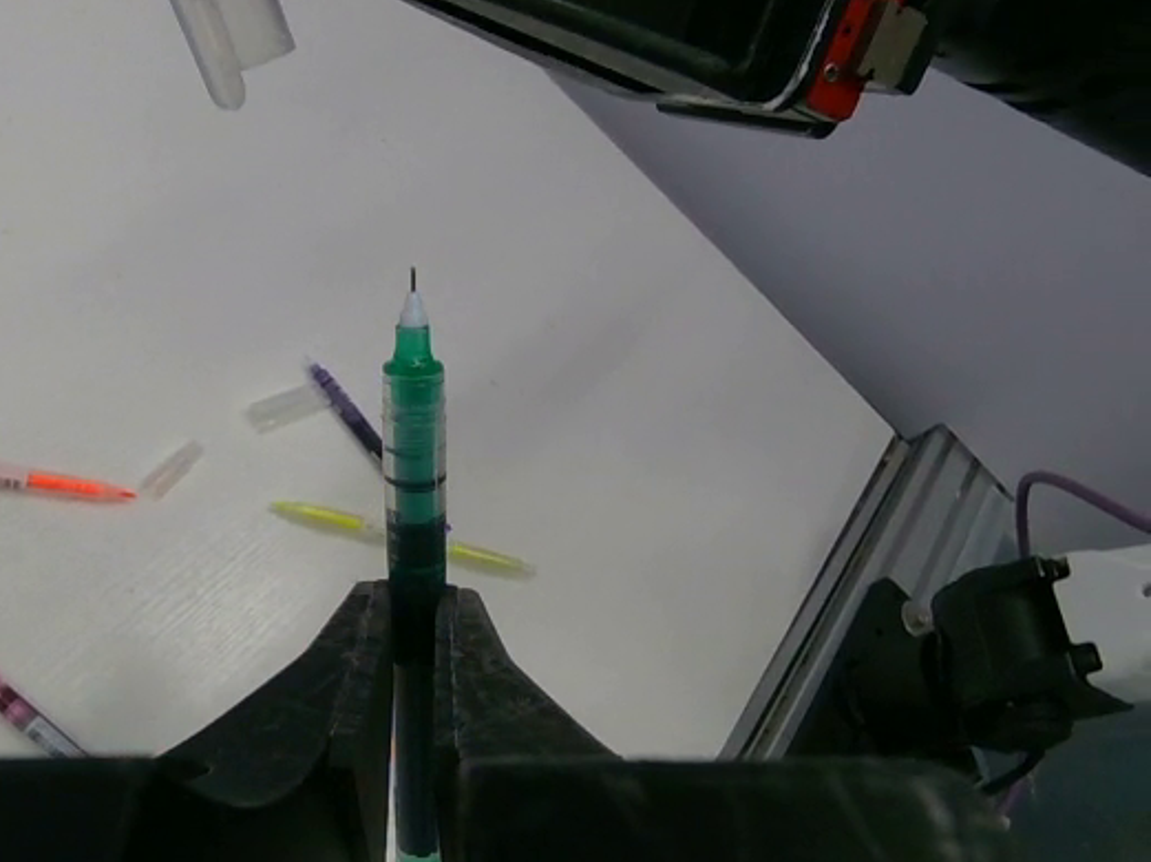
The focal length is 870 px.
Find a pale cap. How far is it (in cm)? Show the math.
Location: (171, 469)
Edges: (145, 496), (198, 443)
Size in the image = √((198 − 145)² + (496 − 443)²) = 75 px
Physical size ≈ 3.7 cm
Depth = focal length × physical size ÷ size in the image = 870 × 3.7 ÷ 75 = 42.9 cm
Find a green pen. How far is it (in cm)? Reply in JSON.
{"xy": [416, 438], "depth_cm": 13.5}
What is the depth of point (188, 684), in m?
0.370
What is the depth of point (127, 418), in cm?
40.9
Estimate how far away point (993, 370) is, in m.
0.669
